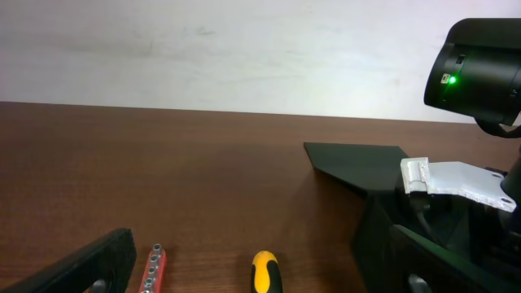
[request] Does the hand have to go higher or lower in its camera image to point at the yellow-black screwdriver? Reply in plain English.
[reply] In the camera picture, the jaws need to travel toward the yellow-black screwdriver by going down.
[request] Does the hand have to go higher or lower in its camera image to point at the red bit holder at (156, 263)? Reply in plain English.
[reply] In the camera picture, the jaws need to travel toward the red bit holder by going down.
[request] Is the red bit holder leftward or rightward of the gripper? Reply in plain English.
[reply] To line up with the red bit holder, the gripper must shift left.
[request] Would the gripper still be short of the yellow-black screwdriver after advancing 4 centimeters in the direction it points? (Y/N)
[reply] Y.
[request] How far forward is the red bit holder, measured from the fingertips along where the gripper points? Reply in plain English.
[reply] The approach-axis offset between the TCP and the red bit holder is 10.7 centimeters.
